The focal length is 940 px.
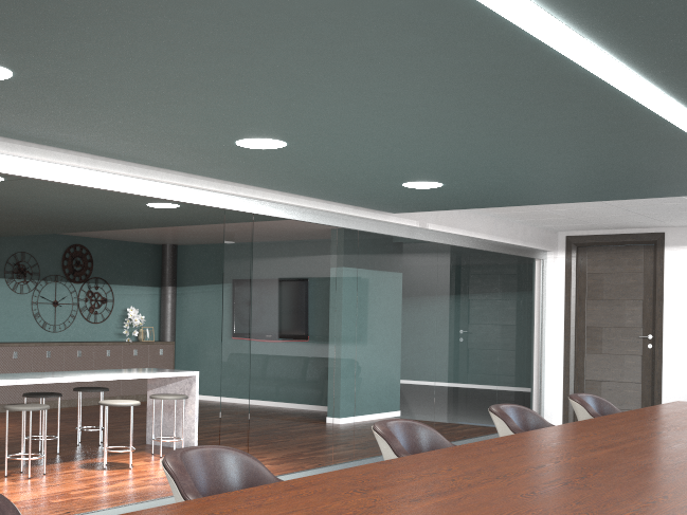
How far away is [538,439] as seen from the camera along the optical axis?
3.86 meters

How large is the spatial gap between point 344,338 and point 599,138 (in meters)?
3.19

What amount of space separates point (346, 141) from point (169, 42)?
5.48 feet

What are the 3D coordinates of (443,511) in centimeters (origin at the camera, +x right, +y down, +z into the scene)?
(25, 63, 233)

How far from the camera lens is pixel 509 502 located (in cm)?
247

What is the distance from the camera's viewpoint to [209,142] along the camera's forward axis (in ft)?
15.0

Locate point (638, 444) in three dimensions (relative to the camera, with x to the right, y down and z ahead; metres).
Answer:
(1.18, 0.75, 3.78)

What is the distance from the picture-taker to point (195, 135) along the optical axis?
443 cm

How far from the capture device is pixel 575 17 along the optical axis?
8.79 feet

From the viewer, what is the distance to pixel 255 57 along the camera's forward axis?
310cm

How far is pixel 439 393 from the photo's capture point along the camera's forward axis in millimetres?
8338

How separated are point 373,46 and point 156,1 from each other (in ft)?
2.36

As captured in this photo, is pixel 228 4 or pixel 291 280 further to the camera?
pixel 291 280

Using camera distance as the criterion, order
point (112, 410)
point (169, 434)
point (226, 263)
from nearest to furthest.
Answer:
point (226, 263), point (169, 434), point (112, 410)

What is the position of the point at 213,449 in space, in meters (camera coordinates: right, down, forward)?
(-0.42, 0.62, 3.00)

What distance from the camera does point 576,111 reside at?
3839mm

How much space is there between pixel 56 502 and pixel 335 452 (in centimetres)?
215

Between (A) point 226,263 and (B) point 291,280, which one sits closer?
(A) point 226,263

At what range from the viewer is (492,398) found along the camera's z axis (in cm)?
922

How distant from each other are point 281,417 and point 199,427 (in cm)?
364

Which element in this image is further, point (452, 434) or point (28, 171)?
point (452, 434)

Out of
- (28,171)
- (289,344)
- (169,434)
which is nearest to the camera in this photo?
(28,171)

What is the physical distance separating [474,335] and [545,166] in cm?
395
